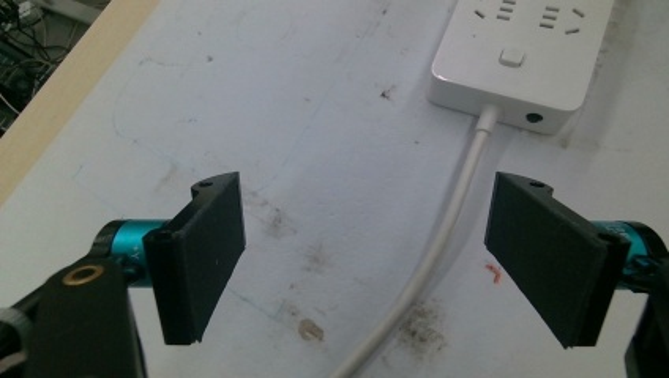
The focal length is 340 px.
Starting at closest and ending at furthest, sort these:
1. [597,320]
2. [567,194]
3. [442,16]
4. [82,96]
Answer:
[597,320], [567,194], [442,16], [82,96]

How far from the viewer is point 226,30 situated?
295 mm

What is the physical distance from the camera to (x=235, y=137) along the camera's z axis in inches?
10.20

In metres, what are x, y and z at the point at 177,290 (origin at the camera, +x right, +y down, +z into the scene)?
(-0.034, 0.022, 0.073)

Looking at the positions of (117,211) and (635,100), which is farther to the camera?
(117,211)

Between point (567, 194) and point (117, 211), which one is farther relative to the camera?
point (117, 211)

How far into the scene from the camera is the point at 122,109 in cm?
29.2

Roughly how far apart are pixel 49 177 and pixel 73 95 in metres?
0.090

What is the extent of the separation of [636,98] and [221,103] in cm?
28.3

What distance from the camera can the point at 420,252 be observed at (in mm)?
206

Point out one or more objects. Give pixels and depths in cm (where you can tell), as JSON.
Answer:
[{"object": "cord", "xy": [442, 243]}, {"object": "power strip", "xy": [521, 54], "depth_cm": 19.9}]

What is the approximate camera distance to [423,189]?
0.716 feet

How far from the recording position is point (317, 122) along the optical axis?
9.80 inches

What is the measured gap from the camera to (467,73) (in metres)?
0.204

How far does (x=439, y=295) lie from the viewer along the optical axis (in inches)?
7.78

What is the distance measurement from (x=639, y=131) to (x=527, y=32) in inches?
3.52

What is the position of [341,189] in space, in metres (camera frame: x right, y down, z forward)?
(0.005, 0.000, 0.229)

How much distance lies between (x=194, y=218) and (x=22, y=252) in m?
0.287
